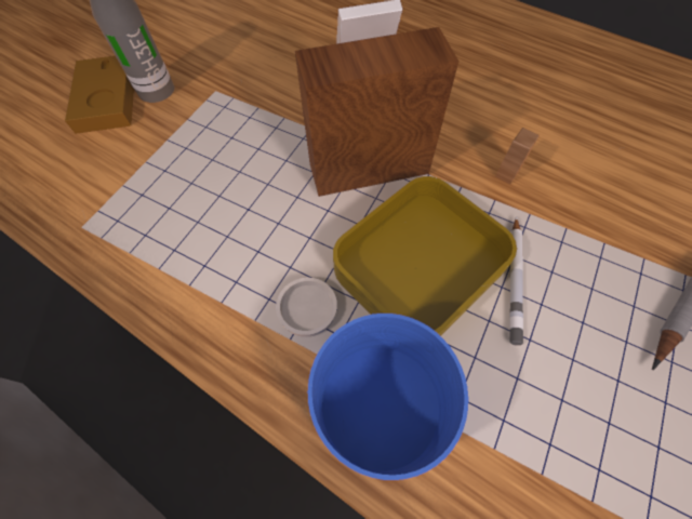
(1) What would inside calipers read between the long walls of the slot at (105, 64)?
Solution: Approx. 0.01 m
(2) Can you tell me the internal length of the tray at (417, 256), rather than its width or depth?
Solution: Approx. 0.13 m
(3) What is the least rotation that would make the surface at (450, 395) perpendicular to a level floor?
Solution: Approx. 2 deg
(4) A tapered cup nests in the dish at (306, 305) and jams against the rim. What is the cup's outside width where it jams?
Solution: Approx. 0.04 m
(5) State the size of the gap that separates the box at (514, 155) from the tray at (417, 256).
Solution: Approx. 0.06 m
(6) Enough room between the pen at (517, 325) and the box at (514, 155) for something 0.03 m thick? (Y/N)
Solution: Y
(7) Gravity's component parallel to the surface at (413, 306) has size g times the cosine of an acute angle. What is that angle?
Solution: Approx. 90 deg
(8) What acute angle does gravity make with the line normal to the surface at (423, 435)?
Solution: Approx. 0 deg
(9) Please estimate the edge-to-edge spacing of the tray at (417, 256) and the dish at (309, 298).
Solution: Approx. 0.01 m
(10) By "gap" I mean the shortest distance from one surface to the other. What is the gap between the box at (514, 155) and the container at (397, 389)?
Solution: Approx. 0.21 m
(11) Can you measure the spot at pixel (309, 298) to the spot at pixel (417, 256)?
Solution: Approx. 0.11 m
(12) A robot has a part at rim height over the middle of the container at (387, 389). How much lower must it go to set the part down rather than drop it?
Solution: Approx. 0.07 m
